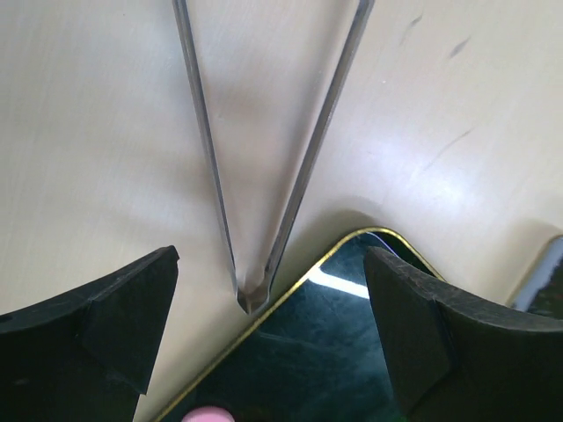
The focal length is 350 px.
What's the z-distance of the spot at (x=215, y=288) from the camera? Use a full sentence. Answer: Seen from the camera, the spot at (x=215, y=288) lies at a depth of 24.4cm.
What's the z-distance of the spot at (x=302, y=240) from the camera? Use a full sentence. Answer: Seen from the camera, the spot at (x=302, y=240) lies at a depth of 24.1cm.
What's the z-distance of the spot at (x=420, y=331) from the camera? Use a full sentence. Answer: Seen from the camera, the spot at (x=420, y=331) lies at a depth of 9.0cm.
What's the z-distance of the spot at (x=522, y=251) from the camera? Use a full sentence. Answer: Seen from the camera, the spot at (x=522, y=251) lies at a depth of 26.8cm.
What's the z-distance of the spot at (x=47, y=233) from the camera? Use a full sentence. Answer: Seen from the camera, the spot at (x=47, y=233) lies at a depth of 21.8cm.
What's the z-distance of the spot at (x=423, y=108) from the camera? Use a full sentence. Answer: Seen from the camera, the spot at (x=423, y=108) lies at a depth of 22.3cm.
